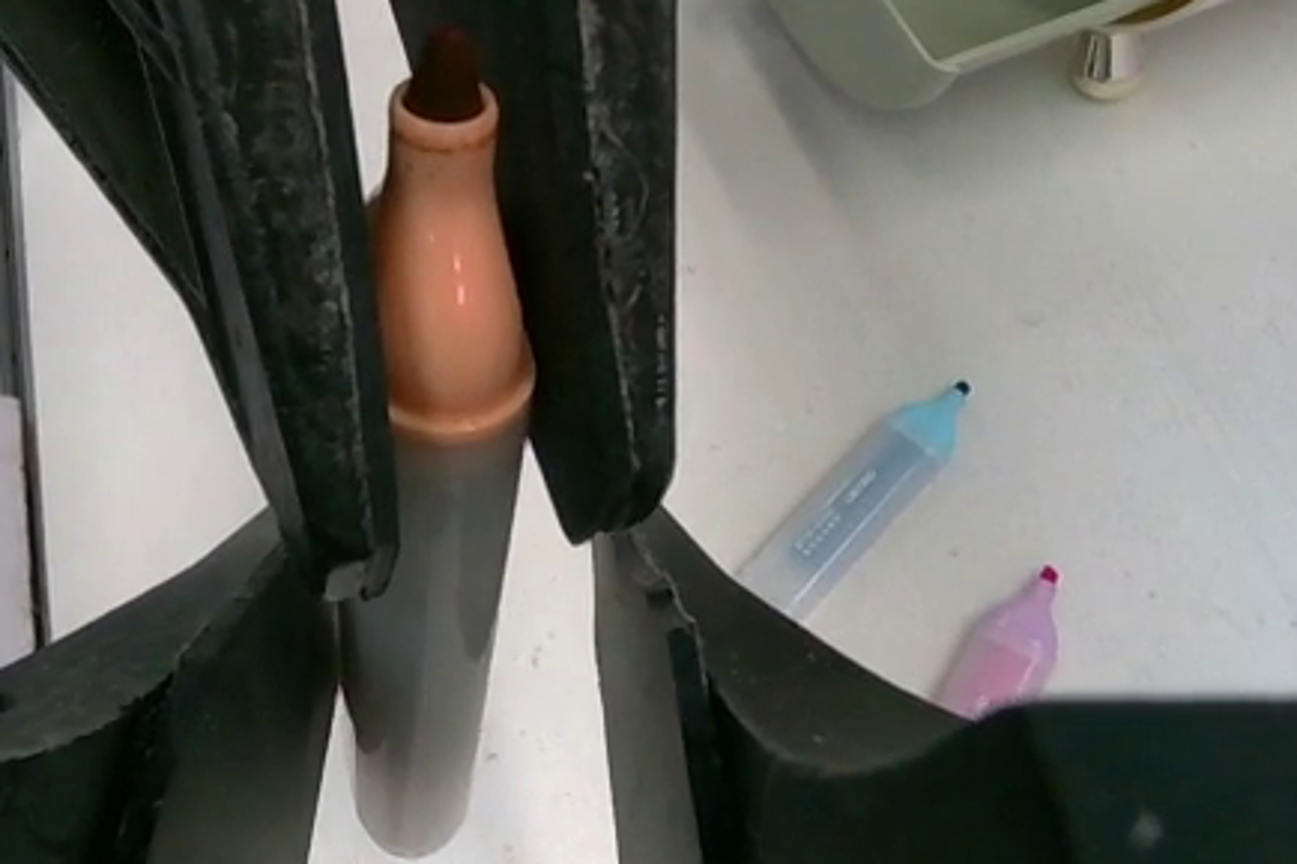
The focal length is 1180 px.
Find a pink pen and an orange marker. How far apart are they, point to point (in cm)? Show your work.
Pink pen: at (1005, 662), depth ≈ 34.4 cm
Orange marker: at (458, 363), depth ≈ 8.4 cm
Difference across the image ≈ 17.1 cm
Depth difference = 34.4 - 8.4 = 26.0 cm
Straight-line distance = √(difference across the image² + depth difference²) = √(17.1² + 26.0²) = 31.1 cm
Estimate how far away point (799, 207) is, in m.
0.433
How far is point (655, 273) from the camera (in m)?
0.083
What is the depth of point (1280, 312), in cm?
39.5
